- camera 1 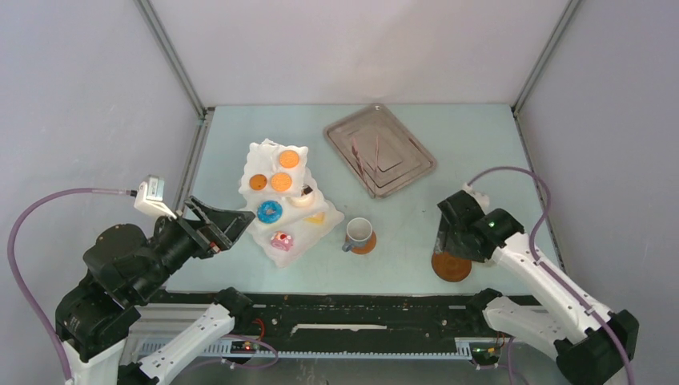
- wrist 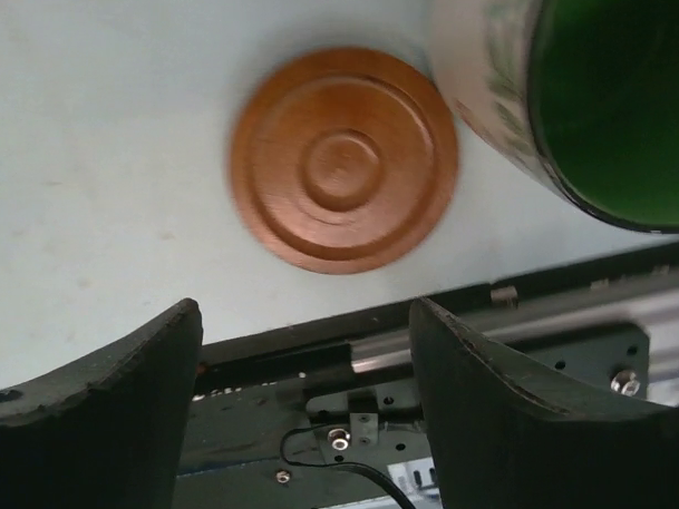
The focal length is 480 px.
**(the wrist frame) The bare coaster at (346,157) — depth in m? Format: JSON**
{"estimate_m": 0.227}

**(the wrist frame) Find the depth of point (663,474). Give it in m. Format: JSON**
{"estimate_m": 0.050}

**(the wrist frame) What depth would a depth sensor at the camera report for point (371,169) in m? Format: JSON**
{"estimate_m": 0.230}

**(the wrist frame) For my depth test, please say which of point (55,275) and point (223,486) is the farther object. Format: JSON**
{"estimate": "point (223,486)"}

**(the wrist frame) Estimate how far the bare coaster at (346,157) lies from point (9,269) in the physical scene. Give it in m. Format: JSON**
{"estimate_m": 0.194}

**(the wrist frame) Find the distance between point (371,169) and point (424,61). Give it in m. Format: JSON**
{"estimate_m": 0.053}

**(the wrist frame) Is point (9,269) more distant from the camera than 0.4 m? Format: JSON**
{"estimate": false}

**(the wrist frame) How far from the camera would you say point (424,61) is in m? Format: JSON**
{"estimate_m": 0.218}

